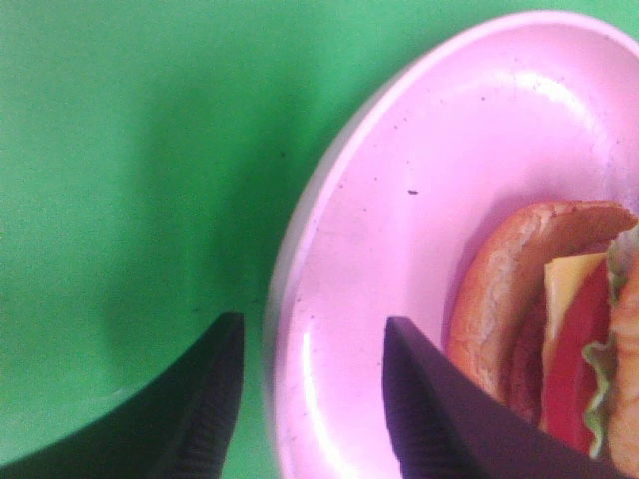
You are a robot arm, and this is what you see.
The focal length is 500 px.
To land the fingertips on the plate at (399,248), translate the gripper 2.6 cm to the right, 0.7 cm up and 4.3 cm forward.
